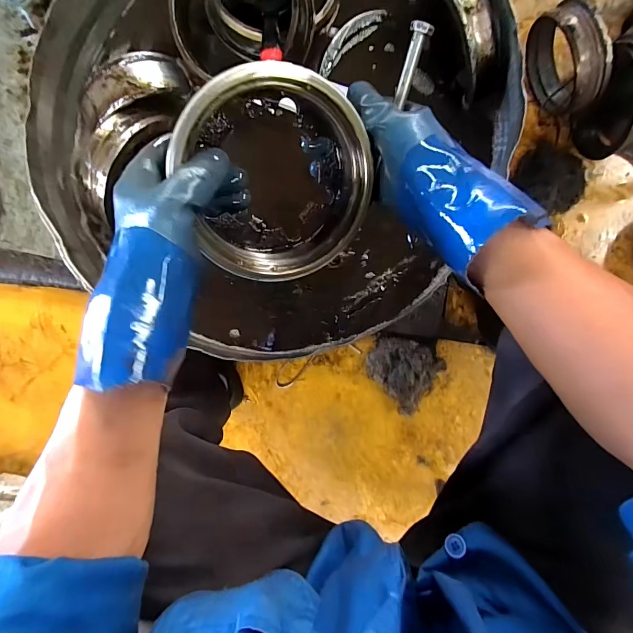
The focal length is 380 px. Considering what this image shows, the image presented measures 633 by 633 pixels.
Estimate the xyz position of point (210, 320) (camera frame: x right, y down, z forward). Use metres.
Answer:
(-0.145, 0.006, 0.517)

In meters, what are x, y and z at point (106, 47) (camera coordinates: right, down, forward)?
(-0.289, -0.371, 0.512)

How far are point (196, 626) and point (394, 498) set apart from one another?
0.65 m

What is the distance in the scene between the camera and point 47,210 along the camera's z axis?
0.46 metres

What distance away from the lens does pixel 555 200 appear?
0.74 meters

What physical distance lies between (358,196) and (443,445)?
2.143 feet

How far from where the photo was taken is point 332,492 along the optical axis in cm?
84.3

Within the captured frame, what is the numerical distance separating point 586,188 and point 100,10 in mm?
910

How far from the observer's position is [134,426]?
293 mm

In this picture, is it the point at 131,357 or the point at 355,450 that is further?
the point at 355,450

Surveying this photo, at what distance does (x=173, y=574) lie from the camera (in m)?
0.34

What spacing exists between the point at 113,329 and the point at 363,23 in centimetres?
46.9

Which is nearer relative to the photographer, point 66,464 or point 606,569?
point 66,464

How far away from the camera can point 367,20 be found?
456mm

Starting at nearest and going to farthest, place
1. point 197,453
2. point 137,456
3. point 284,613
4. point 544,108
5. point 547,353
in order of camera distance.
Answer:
point 284,613 < point 547,353 < point 137,456 < point 197,453 < point 544,108

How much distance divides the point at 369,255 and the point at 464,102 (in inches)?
8.65

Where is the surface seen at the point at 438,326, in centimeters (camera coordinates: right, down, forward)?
(25.9, 2.0, 79.4)

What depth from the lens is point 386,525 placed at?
82.0cm

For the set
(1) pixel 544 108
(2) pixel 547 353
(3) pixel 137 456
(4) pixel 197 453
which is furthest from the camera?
(1) pixel 544 108

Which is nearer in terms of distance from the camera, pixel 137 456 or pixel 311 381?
pixel 137 456

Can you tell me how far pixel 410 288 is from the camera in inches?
18.46

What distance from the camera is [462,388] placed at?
80.8cm

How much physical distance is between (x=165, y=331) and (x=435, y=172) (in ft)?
0.74
